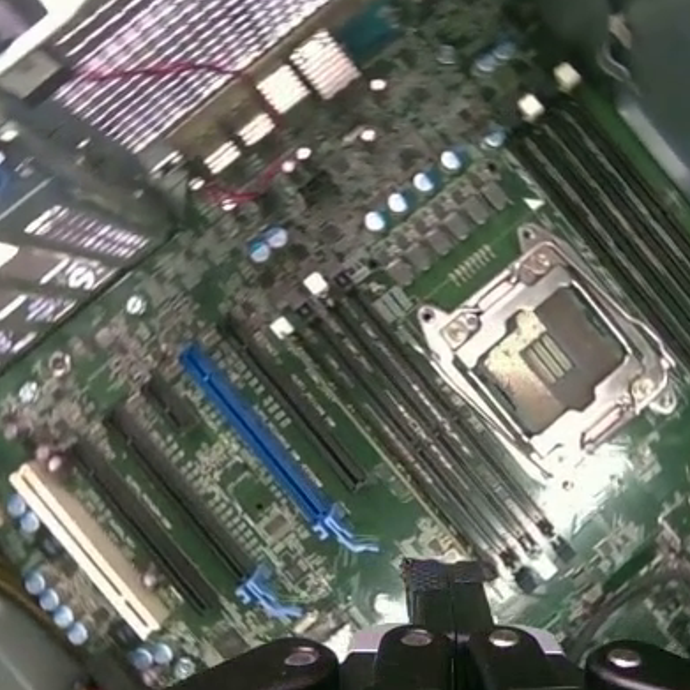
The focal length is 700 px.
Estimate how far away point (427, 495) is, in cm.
29.8
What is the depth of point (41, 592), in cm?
28.8
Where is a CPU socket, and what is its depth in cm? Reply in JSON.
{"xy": [544, 353], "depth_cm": 30.1}
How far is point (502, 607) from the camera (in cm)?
30.0
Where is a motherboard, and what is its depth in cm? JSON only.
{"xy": [435, 323], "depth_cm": 29.9}
